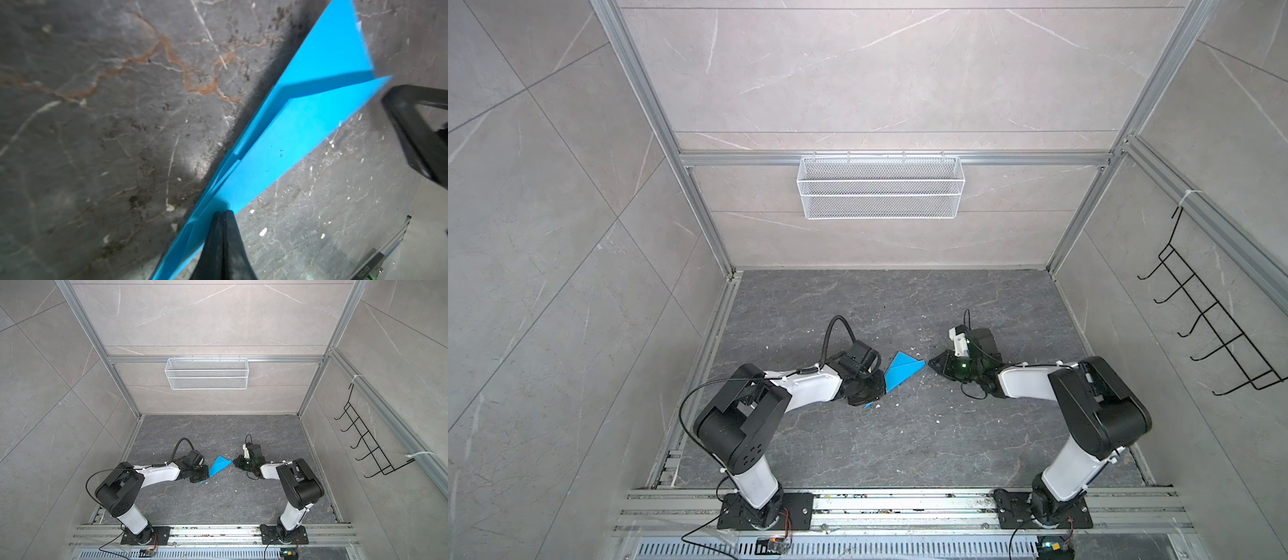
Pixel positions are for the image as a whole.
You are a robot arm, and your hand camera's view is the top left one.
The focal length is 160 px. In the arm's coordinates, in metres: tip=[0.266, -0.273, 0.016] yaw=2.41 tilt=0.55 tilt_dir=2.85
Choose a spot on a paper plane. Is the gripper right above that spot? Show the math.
Paper plane: pixel (303, 126)
Where the gripper would land: (218, 217)
Error right in the image: about 0.059 m
Error up in the image: about 0.051 m
Image right, in the arm's axes = (cos(yaw), sin(yaw)) = (cos(2.41), sin(2.41)) = (-0.744, 0.668)
Image up, in the arm's axes = (-sin(yaw), cos(yaw)) = (-0.668, -0.744)
Move = error right * image right + error up * image up = 0.059 * (-0.744, 0.668) + 0.051 * (-0.668, -0.744) = (-0.078, 0.001) m
Target = tip + move = (0.266, -0.273) + (-0.078, 0.001) = (0.188, -0.272) m
Length of the move = sqrt((-0.078)^2 + 0.001^2) = 0.078 m
Lined up (within 0.02 m)? 0.078 >= 0.02, so no
